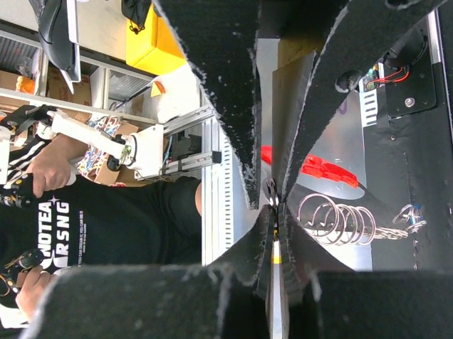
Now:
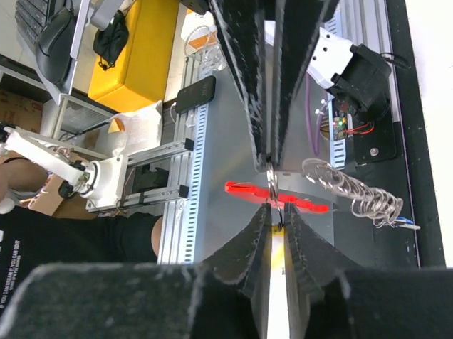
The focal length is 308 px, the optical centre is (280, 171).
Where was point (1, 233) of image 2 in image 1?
[67, 205]
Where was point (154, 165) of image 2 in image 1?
[187, 131]
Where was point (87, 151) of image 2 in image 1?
[135, 117]
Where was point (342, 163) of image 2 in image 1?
[374, 117]
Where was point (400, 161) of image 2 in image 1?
[442, 110]
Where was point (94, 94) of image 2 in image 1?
[131, 60]
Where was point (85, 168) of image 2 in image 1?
[125, 142]
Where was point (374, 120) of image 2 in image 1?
[409, 64]
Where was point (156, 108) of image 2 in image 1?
[191, 66]
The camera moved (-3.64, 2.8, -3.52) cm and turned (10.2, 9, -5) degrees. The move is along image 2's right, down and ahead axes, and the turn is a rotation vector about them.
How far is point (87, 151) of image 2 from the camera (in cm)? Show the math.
Same point in image 1: (135, 117)
Lens distortion: small
Without the rotation = (135, 117) rotated by (-10.2, -9, 5) degrees = (78, 155)
Parallax in x = 78 - 87 = -9 px, too small to triangulate
Depth by eye ≈ 222.2 cm
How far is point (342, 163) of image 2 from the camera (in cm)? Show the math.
Same point in image 1: (374, 117)
Lens distortion: small
Without the rotation = (374, 117) rotated by (-10.2, -9, 5) degrees = (324, 179)
Parallax in x = 324 - 342 = -18 px
Pixels from centre = 324 - 280 = 44 px
Depth = (focal length · move right - pixels from centre · move ahead) / parallax = (308 · (-3.64) - 44 · (-3.52)) / (-18) = (-1121.12 - (-154.88)) / (-18) = -966.24 / (-18) = 53.7 cm
